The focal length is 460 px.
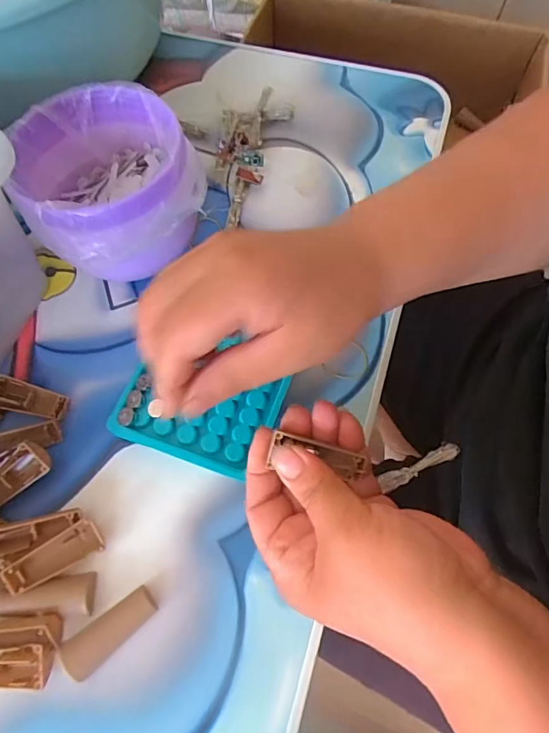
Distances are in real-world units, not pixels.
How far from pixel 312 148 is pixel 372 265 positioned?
8.80 inches

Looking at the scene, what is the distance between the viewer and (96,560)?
0.266m

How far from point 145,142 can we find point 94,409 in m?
0.191

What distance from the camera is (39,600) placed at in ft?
0.823

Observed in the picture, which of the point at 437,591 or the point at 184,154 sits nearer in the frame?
the point at 437,591

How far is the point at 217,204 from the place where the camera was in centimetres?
35.9

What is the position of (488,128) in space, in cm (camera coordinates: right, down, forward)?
(12.6, -14.0, 26.8)

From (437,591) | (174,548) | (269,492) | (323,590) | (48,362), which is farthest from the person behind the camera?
(48,362)

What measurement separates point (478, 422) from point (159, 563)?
234 millimetres

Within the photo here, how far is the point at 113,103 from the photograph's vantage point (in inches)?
11.74

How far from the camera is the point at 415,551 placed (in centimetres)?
18.1

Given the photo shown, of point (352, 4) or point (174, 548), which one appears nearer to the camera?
point (174, 548)

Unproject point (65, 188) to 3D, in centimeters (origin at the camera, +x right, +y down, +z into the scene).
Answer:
(-15.0, -12.7, 32.7)

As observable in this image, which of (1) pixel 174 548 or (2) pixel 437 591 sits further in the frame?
(1) pixel 174 548

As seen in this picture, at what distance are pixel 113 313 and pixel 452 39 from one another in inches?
24.83

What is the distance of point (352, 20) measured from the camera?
63.2cm

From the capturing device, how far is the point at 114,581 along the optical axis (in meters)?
0.260

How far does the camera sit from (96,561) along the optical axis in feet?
0.871

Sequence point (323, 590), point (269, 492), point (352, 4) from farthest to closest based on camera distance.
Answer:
point (352, 4), point (269, 492), point (323, 590)

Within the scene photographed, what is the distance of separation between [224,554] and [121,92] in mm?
293

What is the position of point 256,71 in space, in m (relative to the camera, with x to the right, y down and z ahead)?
(-0.017, -0.276, 0.423)

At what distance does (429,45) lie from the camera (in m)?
0.639
